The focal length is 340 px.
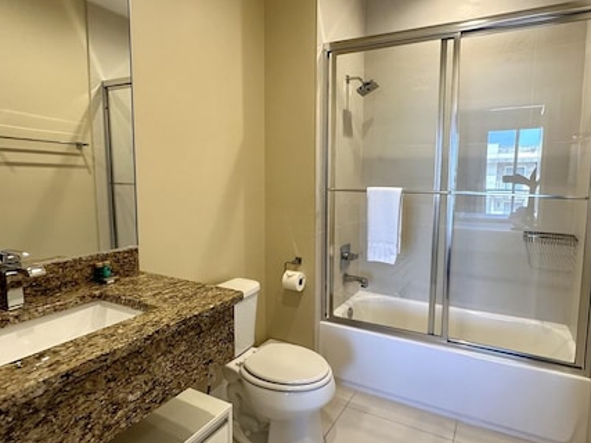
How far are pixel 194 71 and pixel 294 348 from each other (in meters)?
1.44

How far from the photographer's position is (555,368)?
153cm

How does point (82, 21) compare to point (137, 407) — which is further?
point (82, 21)

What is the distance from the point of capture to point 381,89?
2.37 m

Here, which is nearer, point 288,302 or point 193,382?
point 193,382

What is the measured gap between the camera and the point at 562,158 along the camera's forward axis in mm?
1874

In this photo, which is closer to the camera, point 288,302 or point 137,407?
point 137,407

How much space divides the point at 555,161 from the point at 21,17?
8.45 feet

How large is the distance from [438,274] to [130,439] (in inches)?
65.6

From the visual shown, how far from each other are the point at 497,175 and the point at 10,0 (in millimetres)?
2424

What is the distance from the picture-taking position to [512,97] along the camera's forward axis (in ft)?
6.59

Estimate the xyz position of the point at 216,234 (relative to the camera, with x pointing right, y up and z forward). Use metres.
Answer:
(-0.40, -0.07, 1.89)

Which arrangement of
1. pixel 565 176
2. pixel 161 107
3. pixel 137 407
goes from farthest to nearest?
pixel 565 176, pixel 161 107, pixel 137 407

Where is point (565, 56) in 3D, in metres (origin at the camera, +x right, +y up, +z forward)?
(1.60, 0.98, 1.81)

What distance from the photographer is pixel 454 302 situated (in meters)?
2.31

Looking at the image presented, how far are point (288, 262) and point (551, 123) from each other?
5.99ft

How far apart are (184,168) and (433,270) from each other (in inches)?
60.0

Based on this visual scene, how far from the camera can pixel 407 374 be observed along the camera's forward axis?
189cm

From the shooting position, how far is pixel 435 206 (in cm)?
194

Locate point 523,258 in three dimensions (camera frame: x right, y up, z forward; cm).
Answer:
(152, -24, 211)

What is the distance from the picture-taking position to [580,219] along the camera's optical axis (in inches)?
66.3

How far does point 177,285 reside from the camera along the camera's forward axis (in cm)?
133

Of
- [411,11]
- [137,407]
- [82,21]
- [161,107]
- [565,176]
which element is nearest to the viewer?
[137,407]
